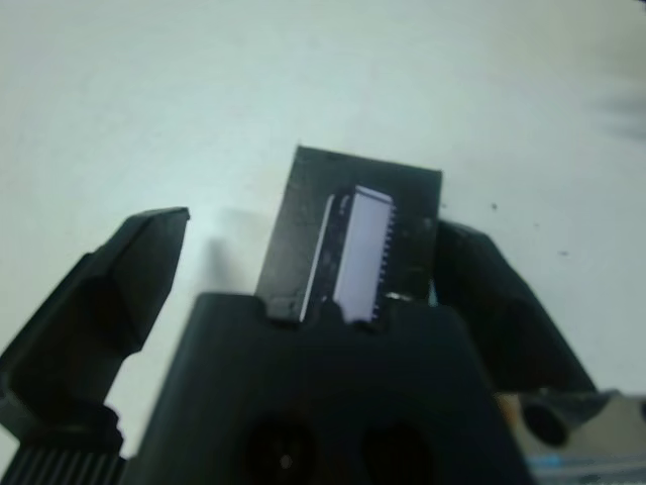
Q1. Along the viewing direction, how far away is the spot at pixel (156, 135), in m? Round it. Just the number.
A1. 0.13

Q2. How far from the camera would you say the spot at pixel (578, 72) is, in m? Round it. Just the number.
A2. 0.13

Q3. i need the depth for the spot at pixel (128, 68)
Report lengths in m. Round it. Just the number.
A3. 0.15

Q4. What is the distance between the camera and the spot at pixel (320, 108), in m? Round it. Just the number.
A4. 0.14

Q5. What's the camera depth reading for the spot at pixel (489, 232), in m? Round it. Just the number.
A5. 0.12

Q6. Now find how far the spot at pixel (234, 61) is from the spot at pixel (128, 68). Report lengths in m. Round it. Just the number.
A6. 0.05

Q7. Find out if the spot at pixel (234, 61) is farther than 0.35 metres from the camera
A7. No

